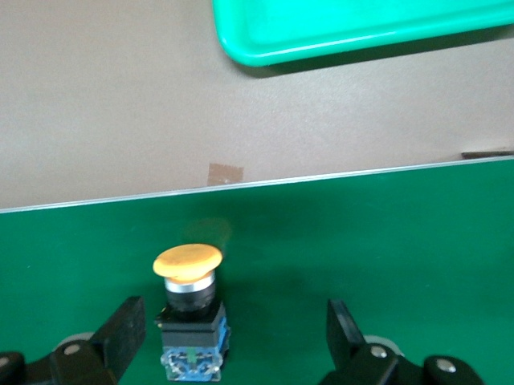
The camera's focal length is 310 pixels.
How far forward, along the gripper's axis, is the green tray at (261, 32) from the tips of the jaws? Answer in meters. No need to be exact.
0.10
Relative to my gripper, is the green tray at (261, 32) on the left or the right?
right
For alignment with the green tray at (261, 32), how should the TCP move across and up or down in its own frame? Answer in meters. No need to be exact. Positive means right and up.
[0.01, 0.18]
